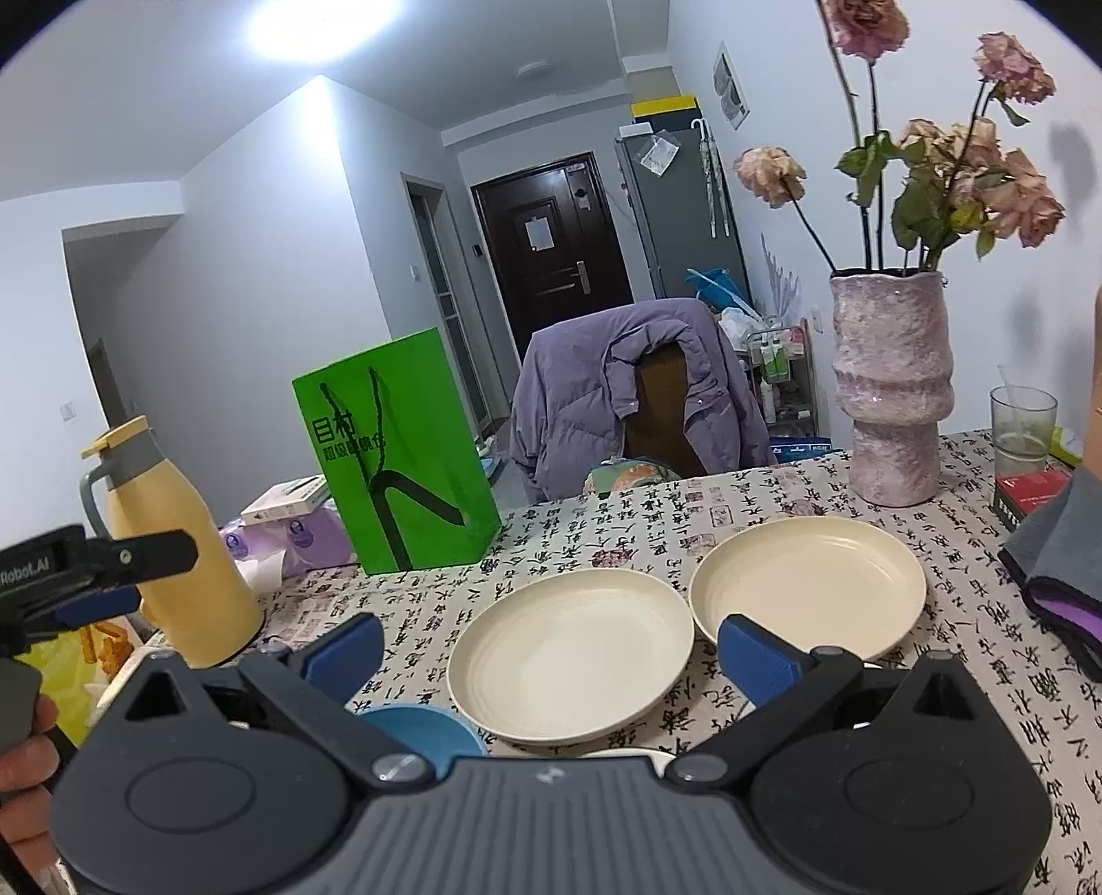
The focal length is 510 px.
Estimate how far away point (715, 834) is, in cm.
4.4
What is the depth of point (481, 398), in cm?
402.0
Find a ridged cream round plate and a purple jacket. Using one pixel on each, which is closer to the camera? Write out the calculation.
Ridged cream round plate: at (576, 654), depth ≈ 41.5 cm
Purple jacket: at (576, 390), depth ≈ 118.9 cm
Compare the depths: 41.5 < 118.9
Closer to the camera: ridged cream round plate
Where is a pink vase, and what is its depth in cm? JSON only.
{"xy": [893, 359], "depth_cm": 39.1}
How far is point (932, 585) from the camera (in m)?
0.34
